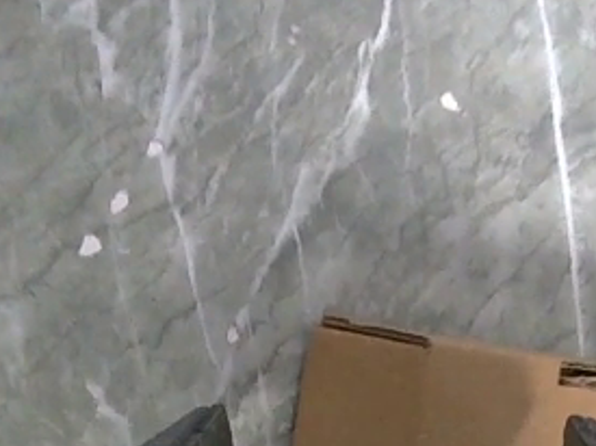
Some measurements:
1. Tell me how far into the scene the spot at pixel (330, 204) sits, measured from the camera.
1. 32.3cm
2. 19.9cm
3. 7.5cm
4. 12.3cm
2. 19.9cm
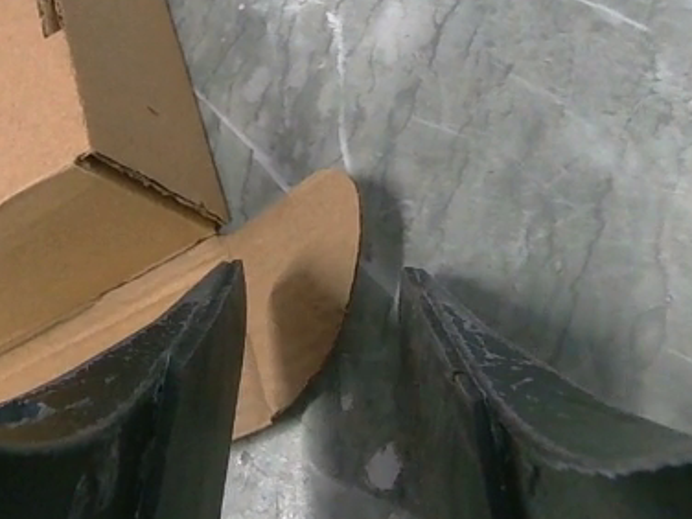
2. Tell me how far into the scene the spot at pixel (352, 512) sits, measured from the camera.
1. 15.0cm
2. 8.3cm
1. 15.0cm
